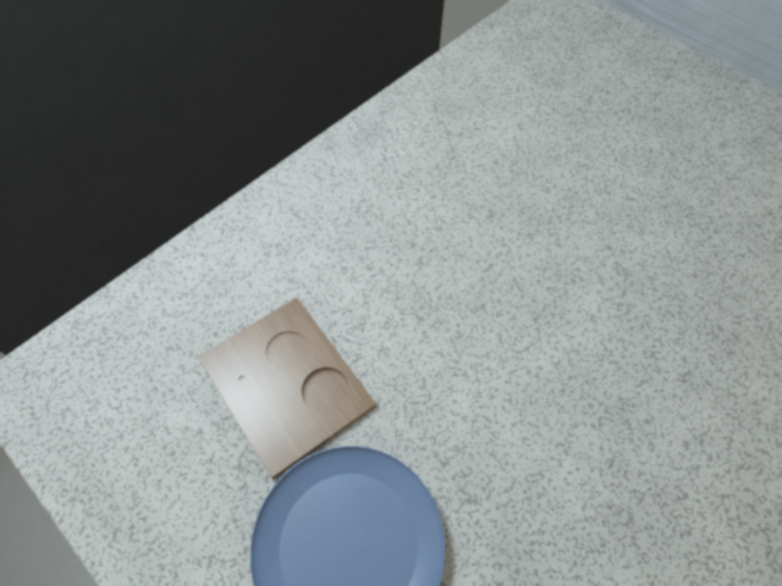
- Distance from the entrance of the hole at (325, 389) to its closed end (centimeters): 0.8
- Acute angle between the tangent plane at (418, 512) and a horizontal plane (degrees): 25
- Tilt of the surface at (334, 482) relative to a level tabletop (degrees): 1
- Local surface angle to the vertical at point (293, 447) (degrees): 90
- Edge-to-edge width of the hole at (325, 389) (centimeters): 5.3
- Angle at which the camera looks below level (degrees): 61
